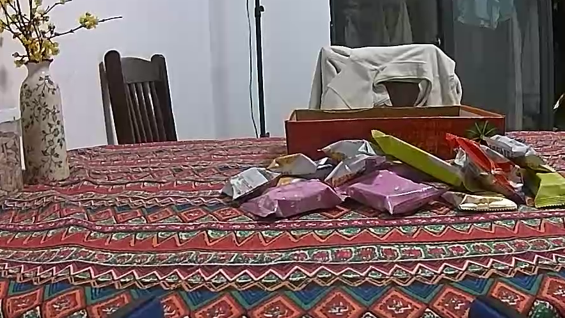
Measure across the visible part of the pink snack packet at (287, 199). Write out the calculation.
Real span ≈ 9.4 cm
Endpoints: (243, 210), (333, 189)
Span in the image = sqrt((333 - 243)^2 + (210 - 189)^2) = 92 px
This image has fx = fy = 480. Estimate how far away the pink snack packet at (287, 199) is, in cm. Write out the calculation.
Distance = focal length * real span / span in the image = 480 * 9.4 / 92 = 49.0 cm
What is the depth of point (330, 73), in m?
1.620
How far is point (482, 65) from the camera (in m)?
2.378
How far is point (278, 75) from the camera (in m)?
2.250
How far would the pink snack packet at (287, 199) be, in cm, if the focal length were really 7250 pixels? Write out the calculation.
Distance = focal length * real span / span in the image = 7250 * 9.4 / 92 = 740.8 cm
